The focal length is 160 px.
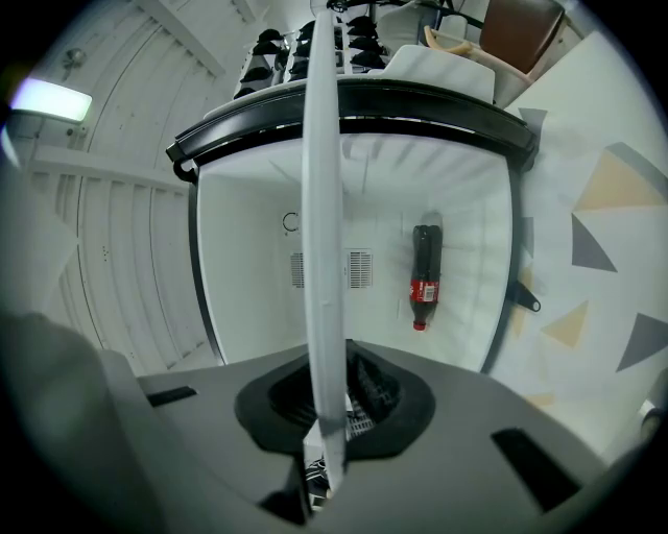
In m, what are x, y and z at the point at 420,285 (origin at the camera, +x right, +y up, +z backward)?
(0.177, -0.038, -0.309)

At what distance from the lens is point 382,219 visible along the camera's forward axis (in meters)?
0.346

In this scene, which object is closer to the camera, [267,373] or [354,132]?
[267,373]

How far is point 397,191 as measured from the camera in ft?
0.893

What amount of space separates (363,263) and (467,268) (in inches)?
8.44

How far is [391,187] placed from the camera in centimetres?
25.7

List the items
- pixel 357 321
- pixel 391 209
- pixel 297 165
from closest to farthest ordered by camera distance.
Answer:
1. pixel 297 165
2. pixel 391 209
3. pixel 357 321

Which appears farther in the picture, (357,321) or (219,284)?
(357,321)

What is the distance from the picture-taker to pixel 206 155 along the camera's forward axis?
142 mm

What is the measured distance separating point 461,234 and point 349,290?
0.269 metres

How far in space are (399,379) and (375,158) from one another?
0.218 metres

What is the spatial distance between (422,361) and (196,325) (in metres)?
2.369

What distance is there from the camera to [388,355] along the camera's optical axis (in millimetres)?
86

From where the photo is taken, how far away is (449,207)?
0.845ft

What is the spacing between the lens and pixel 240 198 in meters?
0.232

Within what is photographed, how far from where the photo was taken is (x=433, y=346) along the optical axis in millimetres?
307

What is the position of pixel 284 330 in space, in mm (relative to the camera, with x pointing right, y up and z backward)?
(-139, -170, -396)

